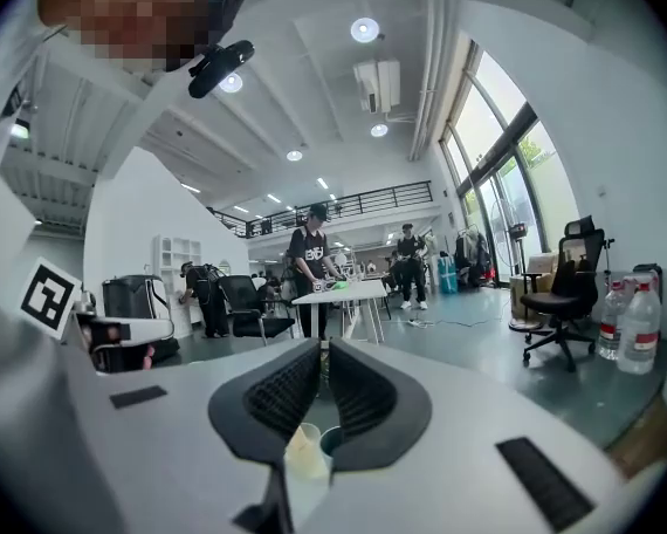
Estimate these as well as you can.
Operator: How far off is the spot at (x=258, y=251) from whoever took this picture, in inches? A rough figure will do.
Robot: Maybe 273 inches.
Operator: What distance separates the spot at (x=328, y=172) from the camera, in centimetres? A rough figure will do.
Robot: Around 635 centimetres.
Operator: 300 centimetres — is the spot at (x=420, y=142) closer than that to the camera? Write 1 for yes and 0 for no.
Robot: 0
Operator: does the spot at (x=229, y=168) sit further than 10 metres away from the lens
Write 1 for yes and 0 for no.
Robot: 0
